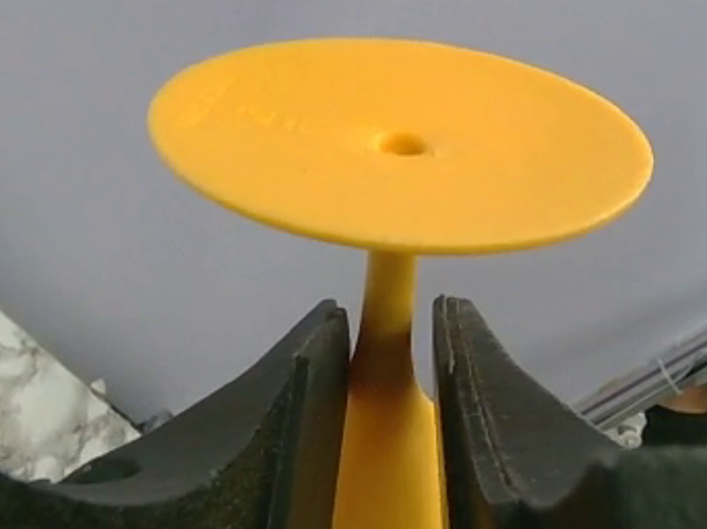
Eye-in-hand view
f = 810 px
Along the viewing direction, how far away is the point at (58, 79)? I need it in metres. 0.787 metres
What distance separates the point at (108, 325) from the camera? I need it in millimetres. 924 millimetres
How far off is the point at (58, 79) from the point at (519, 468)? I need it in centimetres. 79.6 centimetres
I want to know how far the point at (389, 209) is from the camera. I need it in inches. 4.8 inches
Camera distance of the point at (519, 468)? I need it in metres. 0.073 metres
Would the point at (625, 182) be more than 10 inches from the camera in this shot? no
